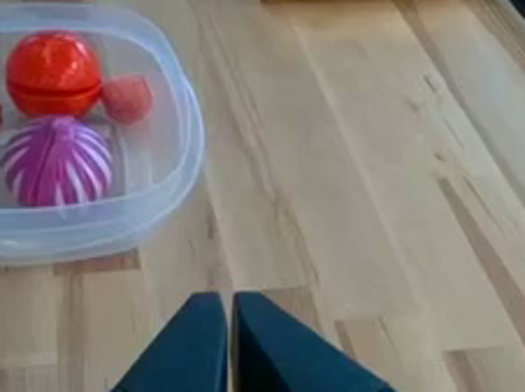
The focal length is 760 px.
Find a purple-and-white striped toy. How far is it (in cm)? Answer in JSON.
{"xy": [59, 158], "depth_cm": 38.5}
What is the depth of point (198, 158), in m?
0.42
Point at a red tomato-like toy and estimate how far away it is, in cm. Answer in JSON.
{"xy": [52, 75], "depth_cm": 41.6}
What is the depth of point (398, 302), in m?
0.38
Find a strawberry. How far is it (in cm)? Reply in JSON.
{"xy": [126, 91], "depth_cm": 45.0}
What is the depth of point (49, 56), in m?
0.42
